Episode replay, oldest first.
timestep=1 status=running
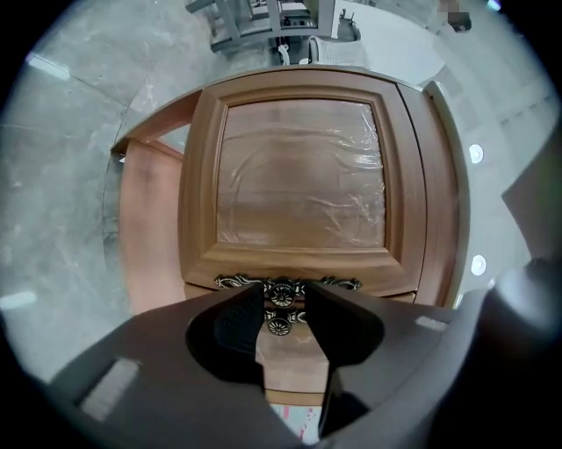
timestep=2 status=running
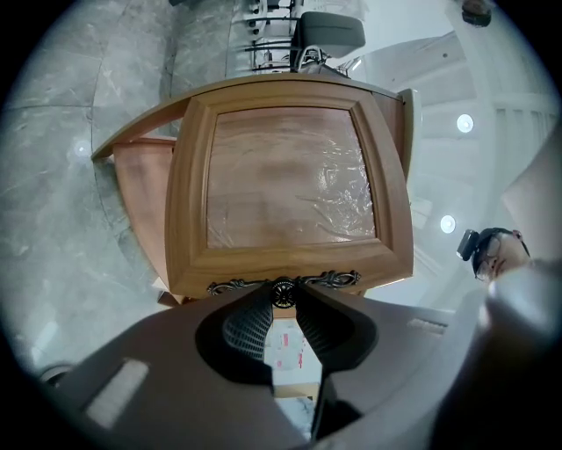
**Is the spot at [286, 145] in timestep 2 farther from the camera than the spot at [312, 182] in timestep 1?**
Yes.

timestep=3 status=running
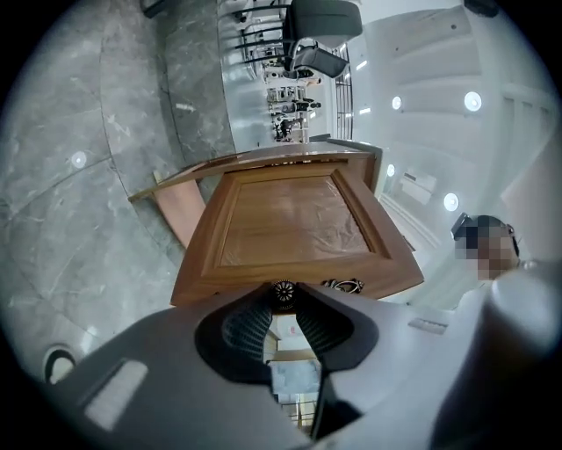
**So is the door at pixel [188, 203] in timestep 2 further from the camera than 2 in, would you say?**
Yes.

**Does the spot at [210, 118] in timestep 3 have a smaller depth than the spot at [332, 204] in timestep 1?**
No.

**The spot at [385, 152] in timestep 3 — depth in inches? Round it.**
Approx. 9 in.

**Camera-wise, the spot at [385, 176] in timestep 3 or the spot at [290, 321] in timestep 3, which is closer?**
The spot at [385, 176] in timestep 3.

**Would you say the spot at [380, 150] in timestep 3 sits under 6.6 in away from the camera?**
No.

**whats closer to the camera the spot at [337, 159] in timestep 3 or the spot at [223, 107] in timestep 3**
The spot at [337, 159] in timestep 3.

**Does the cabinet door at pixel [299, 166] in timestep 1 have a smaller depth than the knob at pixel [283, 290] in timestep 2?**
No.

